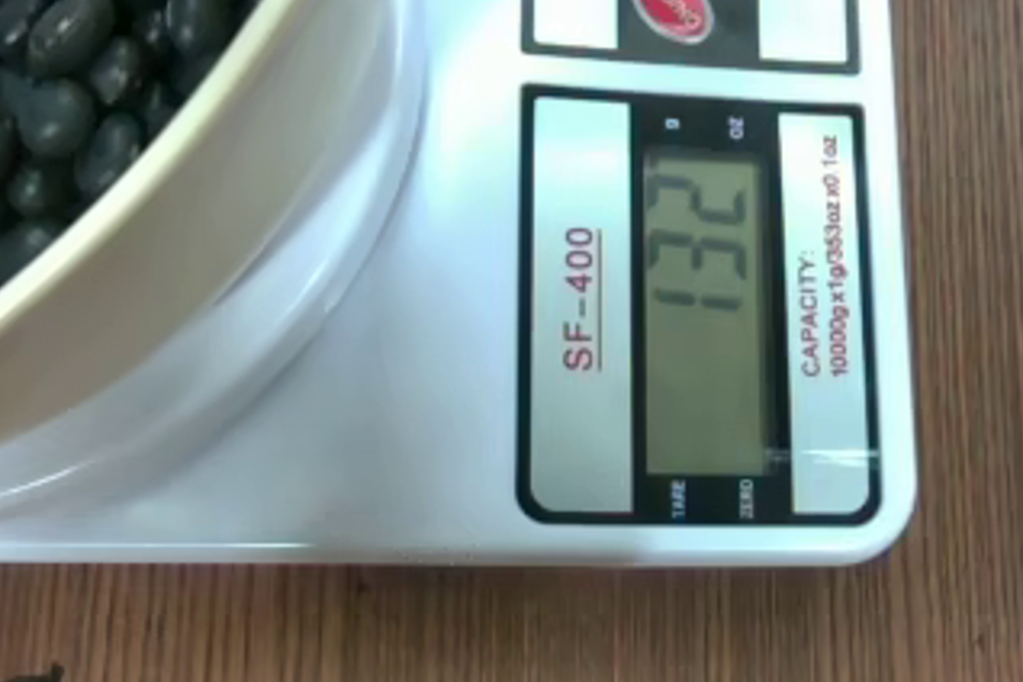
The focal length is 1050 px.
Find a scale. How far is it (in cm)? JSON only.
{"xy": [551, 358], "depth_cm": 15.6}
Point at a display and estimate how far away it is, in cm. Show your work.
Position in the image: (699, 213)
Edge pixels: (706, 156), (706, 474)
Apparent size = 474 − 156 = 318 px
Physical size ≈ 5.0 cm
Distance = focal length × physical size / apparent size = 1050 × 5.0 / 318 = 16.5 cm
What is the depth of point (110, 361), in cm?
9.1
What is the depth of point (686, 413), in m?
0.158
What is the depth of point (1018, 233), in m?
0.184
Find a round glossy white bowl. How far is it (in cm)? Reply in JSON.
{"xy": [201, 191], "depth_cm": 8.1}
